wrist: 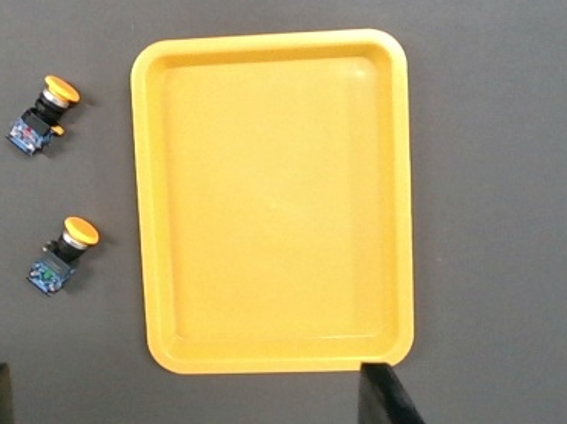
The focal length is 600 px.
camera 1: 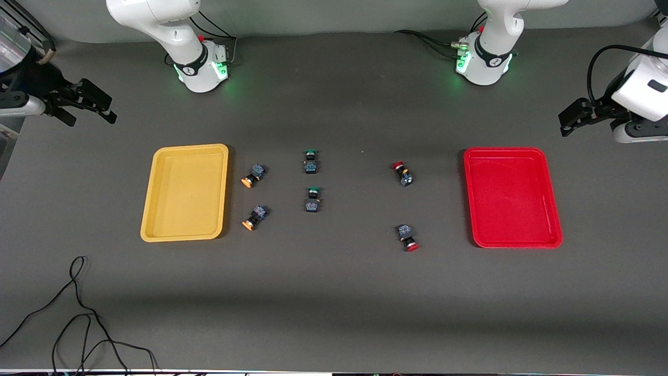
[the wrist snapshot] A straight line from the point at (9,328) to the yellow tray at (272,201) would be 12.4 inches long.
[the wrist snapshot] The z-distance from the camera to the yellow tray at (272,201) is 23.9 inches.
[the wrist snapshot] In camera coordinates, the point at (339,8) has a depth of 23.0 inches.
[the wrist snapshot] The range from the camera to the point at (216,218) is 24.0 inches.
